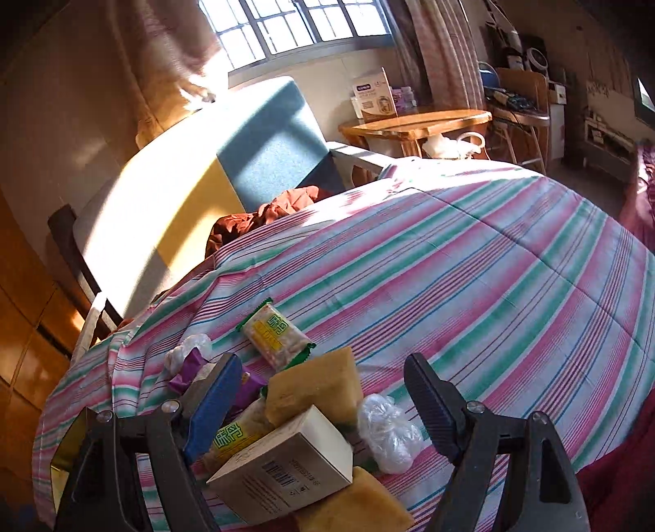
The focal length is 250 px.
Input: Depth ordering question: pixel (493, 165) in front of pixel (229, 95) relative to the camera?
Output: Yes.
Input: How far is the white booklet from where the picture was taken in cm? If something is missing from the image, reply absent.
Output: absent
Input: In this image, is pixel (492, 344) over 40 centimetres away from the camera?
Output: No.
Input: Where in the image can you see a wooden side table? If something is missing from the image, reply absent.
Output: (417, 122)
